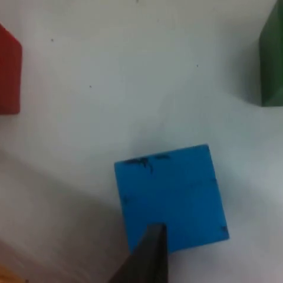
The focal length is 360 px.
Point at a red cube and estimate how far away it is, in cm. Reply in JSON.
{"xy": [1, 67], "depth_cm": 21.5}
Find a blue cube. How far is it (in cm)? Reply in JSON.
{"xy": [170, 198], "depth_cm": 17.5}
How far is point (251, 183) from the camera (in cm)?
22.4
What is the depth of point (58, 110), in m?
0.235
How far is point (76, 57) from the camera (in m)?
0.240
